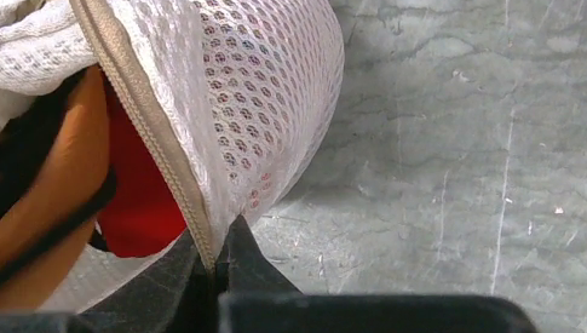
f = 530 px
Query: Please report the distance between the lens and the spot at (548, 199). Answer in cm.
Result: Somewhere near 21.6 cm.
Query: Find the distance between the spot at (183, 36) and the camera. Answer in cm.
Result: Maybe 12.9 cm.
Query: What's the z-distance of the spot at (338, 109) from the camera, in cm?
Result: Looks like 23.7 cm.
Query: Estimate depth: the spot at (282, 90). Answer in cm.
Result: I'd say 15.8 cm.
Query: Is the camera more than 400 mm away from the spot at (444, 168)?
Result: no
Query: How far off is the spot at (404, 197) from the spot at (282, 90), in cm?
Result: Straight line: 9.9 cm.
